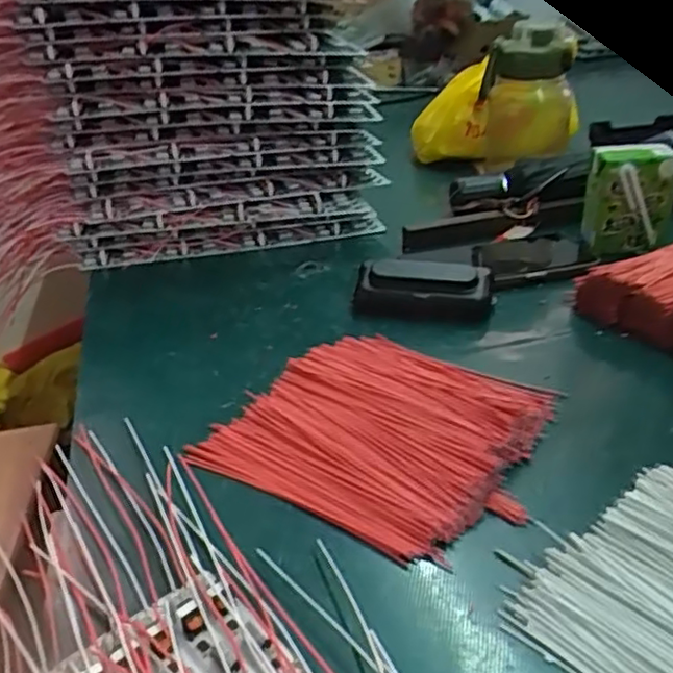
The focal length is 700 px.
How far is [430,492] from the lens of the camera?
0.357 metres

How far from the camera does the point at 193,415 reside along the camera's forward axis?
1.441ft

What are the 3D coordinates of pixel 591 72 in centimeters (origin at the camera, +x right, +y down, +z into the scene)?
(41.8, -43.3, 115.2)

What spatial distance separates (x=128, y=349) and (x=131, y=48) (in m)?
0.274

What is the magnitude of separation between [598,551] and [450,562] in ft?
0.219

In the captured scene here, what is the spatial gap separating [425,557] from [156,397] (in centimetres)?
21.1

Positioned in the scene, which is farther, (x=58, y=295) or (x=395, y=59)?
(x=58, y=295)

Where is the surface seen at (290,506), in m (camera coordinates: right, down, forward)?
(-0.024, 0.089, 0.366)

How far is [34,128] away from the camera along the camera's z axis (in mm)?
634

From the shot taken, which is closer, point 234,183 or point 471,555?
point 471,555

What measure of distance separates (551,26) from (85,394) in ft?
1.733

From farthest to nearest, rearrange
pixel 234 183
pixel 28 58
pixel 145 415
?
pixel 234 183 → pixel 28 58 → pixel 145 415

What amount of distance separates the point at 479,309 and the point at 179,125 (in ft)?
1.066

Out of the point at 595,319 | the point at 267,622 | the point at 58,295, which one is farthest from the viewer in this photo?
the point at 58,295

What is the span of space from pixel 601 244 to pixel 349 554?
16.07 inches

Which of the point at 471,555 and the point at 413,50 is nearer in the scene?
the point at 471,555

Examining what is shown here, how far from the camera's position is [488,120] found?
798 millimetres

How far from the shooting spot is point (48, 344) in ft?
4.845

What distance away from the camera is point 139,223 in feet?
2.155

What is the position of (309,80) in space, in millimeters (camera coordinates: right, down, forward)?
(-24, -234, 643)

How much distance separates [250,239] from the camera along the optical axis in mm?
682

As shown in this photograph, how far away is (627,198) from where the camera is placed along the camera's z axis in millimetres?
585

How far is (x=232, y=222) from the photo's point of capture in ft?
2.215
